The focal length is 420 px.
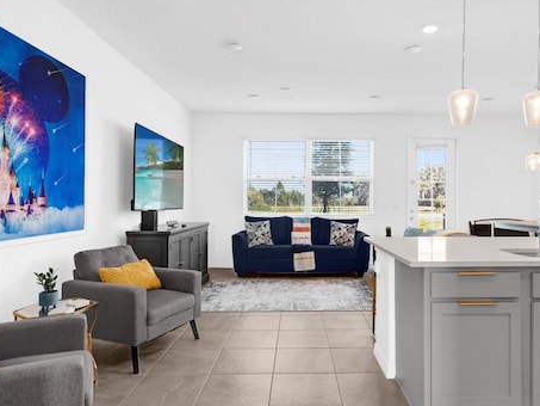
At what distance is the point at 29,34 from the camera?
3.06 meters

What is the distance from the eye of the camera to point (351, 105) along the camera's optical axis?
660cm

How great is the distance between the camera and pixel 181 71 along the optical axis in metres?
5.04

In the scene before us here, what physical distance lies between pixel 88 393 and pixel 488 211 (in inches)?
277

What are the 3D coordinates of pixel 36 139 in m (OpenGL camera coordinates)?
(-1.61, 0.44, -3.08)

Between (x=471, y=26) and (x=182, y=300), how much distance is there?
3.35 metres

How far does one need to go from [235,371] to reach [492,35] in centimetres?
360

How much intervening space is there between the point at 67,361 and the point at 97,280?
1697mm

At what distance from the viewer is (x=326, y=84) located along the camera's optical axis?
5444mm

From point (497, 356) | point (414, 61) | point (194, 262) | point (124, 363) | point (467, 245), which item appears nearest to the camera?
point (497, 356)

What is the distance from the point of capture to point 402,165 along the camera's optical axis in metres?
7.22

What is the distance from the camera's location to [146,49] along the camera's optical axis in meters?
4.35

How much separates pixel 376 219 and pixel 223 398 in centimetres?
521

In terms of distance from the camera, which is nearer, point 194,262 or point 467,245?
point 467,245

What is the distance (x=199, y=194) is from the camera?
741cm

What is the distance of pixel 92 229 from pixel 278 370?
2.14 metres

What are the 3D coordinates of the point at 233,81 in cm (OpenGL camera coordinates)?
(-46, 154, -542)

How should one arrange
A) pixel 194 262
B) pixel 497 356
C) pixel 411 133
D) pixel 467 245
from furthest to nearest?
pixel 411 133 > pixel 194 262 > pixel 467 245 > pixel 497 356

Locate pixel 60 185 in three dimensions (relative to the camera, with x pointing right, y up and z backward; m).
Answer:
(-1.58, 0.13, -3.37)

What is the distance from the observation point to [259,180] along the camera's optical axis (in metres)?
7.43

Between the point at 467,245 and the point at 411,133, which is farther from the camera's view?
the point at 411,133

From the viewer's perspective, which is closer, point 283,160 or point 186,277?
point 186,277

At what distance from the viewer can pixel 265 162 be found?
24.4 feet
